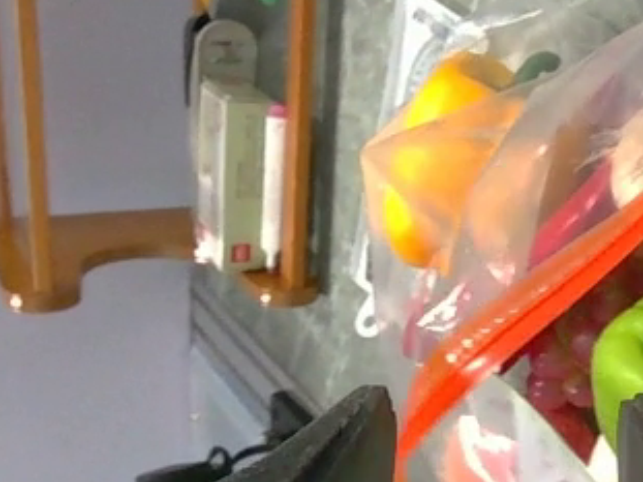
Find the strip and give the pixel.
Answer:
(557, 290)

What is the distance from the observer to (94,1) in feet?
2.34

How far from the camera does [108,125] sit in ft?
2.44

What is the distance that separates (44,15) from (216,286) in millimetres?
238

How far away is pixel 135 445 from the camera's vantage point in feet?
2.85

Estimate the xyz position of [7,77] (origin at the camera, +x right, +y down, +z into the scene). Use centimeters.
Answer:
(-19.4, -10.3, 64.7)

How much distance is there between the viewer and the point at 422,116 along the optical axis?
1.066 feet

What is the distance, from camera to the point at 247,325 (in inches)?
28.85

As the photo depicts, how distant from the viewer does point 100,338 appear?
2.694ft

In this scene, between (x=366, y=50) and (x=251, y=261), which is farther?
(x=251, y=261)

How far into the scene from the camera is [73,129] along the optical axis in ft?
2.41

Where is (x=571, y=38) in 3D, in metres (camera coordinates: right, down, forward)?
(0.102, -0.083, 0.359)

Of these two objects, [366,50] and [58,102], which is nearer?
[366,50]

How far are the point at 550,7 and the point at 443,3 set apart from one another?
3.20 inches

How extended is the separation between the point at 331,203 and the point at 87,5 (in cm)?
26.2

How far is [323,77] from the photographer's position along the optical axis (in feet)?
1.86

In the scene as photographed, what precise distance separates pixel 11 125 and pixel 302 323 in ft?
0.75
